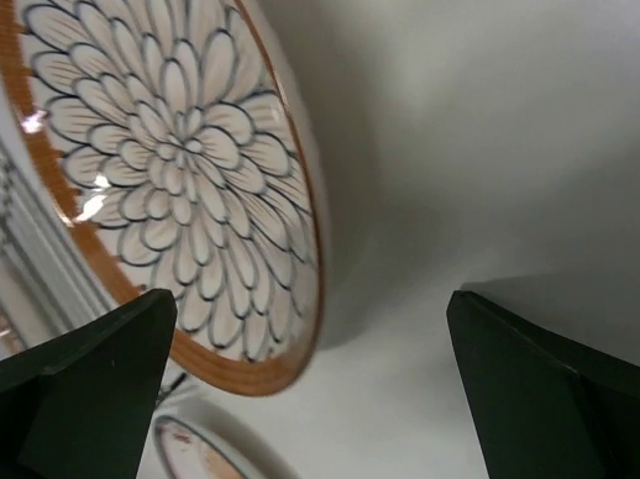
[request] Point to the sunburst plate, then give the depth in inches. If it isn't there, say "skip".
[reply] <179, 159>, 8.5 in
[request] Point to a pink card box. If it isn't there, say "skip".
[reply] skip
